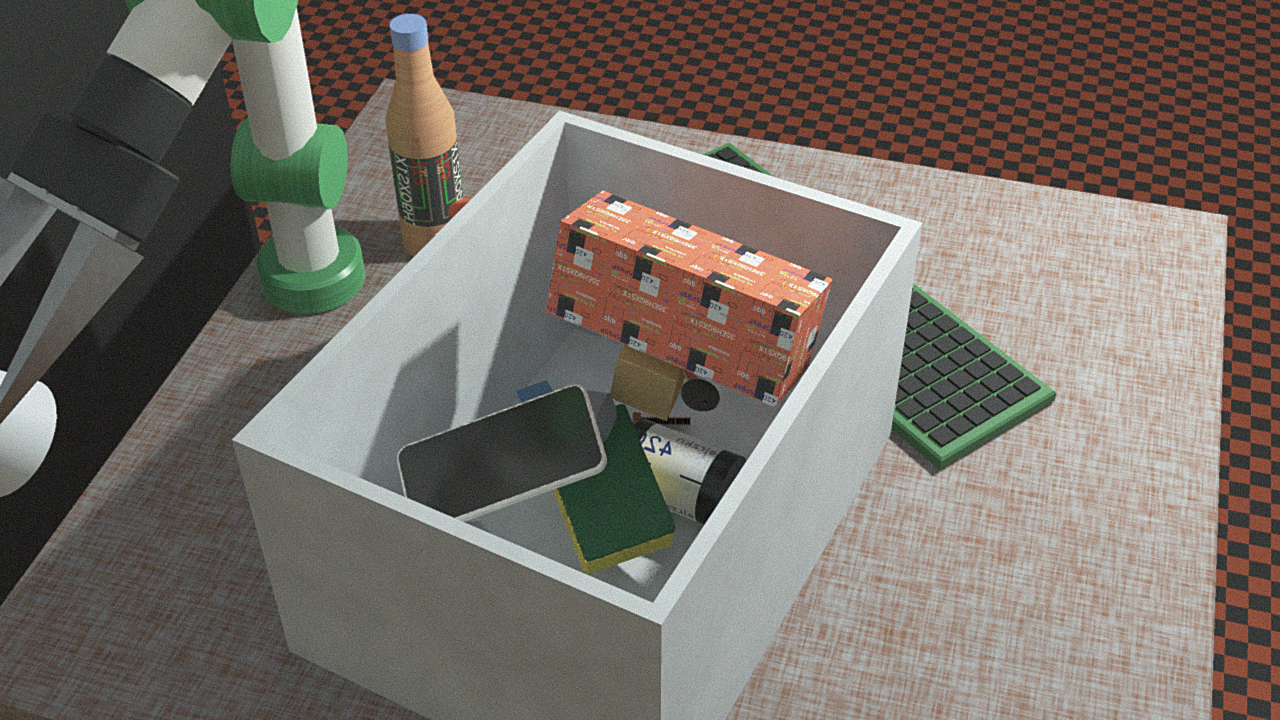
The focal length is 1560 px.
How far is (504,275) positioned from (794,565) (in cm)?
31.5

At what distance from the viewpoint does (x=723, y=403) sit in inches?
50.86

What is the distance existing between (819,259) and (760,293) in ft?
0.468

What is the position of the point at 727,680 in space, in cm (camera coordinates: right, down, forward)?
(5.8, 21.4, 104.4)

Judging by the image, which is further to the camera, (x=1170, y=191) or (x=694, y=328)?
(x=1170, y=191)

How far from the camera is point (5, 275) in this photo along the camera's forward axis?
2.951 ft

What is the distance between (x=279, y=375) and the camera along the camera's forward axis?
132.4cm

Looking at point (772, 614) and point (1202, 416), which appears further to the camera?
point (1202, 416)

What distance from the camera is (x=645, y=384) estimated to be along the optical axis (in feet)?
3.635

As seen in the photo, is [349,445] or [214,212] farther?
[214,212]

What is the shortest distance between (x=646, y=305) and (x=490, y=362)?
0.655 ft

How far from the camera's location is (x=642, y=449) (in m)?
1.144

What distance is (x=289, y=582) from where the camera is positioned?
1051 mm

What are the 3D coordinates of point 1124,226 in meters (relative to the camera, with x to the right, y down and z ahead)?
(0.453, -0.125, 1.461)

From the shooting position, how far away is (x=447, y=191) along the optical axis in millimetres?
1386

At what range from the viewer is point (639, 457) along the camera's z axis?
114.1 cm

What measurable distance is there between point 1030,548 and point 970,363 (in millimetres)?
186
